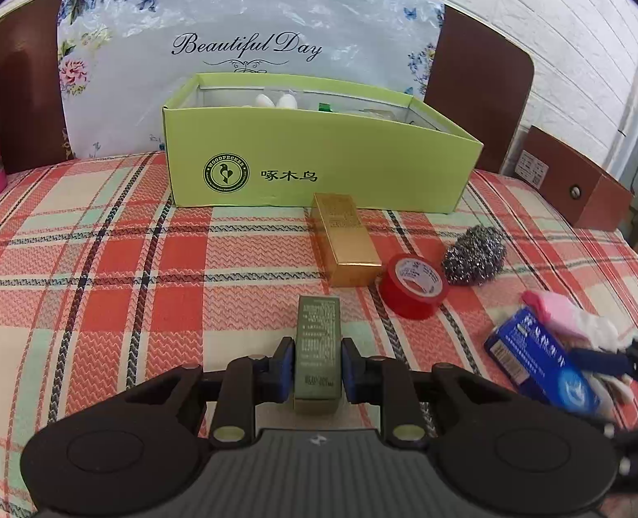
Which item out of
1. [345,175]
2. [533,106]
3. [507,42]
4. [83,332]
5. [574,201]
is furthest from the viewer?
[533,106]

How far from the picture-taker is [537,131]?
41.3 centimetres

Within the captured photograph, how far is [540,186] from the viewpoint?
0.431m

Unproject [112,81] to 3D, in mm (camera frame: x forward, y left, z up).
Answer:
(250, 241, 212)

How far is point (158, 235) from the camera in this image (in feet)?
0.676

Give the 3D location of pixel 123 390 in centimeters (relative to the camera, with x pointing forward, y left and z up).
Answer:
(12.3, 10.2, -6.7)

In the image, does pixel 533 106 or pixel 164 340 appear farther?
pixel 533 106

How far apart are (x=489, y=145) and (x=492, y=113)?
0.059m

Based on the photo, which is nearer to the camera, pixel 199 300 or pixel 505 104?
pixel 199 300

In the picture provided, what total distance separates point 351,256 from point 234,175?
4.41 inches

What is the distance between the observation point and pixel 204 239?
0.211 m

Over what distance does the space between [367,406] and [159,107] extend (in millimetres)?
371

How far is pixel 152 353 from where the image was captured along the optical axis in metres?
0.143

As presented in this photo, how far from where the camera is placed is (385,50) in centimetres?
30.7

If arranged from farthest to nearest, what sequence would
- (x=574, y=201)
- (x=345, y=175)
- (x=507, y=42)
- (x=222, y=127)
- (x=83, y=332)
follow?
1. (x=574, y=201)
2. (x=507, y=42)
3. (x=345, y=175)
4. (x=222, y=127)
5. (x=83, y=332)

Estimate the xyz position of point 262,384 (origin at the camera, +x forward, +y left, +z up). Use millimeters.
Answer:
(95, 19, -42)

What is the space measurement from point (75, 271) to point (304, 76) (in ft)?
1.010

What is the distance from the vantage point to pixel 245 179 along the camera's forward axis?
0.752ft

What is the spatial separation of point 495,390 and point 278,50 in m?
0.364

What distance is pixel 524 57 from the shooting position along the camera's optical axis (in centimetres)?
32.5

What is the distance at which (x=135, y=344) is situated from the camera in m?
0.144

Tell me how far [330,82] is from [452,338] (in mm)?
307

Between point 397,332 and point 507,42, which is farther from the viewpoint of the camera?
point 507,42
